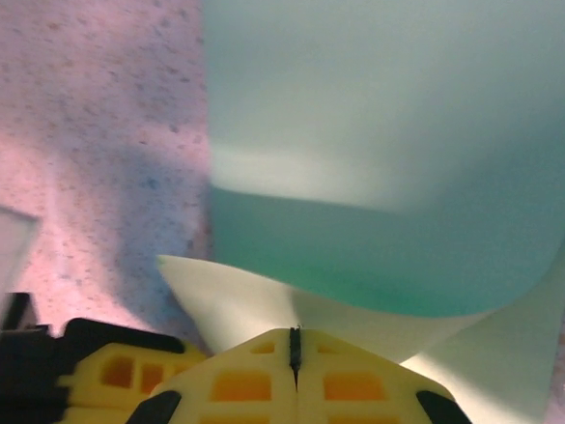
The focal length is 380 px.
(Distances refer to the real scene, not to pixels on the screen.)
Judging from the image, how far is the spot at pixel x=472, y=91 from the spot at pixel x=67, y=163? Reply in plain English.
The spot at pixel x=472, y=91 and the spot at pixel x=67, y=163 are 18.4cm apart.
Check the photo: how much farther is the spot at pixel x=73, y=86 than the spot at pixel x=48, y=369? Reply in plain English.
The depth gap between the spot at pixel x=48, y=369 and the farther spot at pixel x=73, y=86 is 6.5cm.
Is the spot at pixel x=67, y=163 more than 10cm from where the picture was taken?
yes
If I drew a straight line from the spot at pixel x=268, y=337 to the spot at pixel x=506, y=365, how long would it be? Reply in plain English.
Going straight from the spot at pixel x=268, y=337 to the spot at pixel x=506, y=365 covers 5.4cm.
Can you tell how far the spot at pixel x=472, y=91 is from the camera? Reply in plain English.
The distance from the camera to the spot at pixel x=472, y=91 comes out to 7.6cm.
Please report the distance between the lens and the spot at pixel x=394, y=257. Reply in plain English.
The spot at pixel x=394, y=257 is at a depth of 9.4cm.
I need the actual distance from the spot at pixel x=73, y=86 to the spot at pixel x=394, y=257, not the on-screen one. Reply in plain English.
As the crow flies, the spot at pixel x=73, y=86 to the spot at pixel x=394, y=257 is 15.9cm.
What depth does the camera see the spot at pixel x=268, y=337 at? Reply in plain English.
The camera is separated from the spot at pixel x=268, y=337 by 8.4cm.
